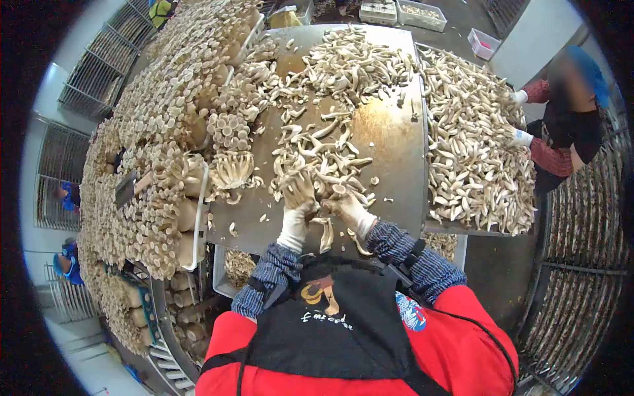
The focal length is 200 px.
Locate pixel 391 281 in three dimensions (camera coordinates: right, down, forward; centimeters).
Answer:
(12.3, 16.3, 35.5)

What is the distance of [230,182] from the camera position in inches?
25.50

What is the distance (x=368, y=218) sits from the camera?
1.431 feet

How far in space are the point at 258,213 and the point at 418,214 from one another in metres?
0.575

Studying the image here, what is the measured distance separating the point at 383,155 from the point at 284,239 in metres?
0.449

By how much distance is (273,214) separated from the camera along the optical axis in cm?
71.1

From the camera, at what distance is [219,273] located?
137.9 cm

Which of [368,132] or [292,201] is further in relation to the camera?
[368,132]

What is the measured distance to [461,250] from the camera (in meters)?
1.165

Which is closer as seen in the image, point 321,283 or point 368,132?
point 321,283

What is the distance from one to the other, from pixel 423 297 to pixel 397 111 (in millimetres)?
653

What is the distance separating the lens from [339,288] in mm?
368

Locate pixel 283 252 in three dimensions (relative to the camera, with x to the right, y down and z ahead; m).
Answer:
(-0.103, 0.124, 0.443)

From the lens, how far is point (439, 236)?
48.16 inches

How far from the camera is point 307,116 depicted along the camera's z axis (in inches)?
28.96

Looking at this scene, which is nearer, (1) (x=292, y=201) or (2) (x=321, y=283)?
(2) (x=321, y=283)

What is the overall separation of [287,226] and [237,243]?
1.185 ft

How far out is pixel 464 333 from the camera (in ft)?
0.582

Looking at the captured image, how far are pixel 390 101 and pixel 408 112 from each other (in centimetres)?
8.4

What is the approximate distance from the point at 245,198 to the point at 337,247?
386 mm

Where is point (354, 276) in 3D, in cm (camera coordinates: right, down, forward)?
(5.4, 16.4, 39.8)
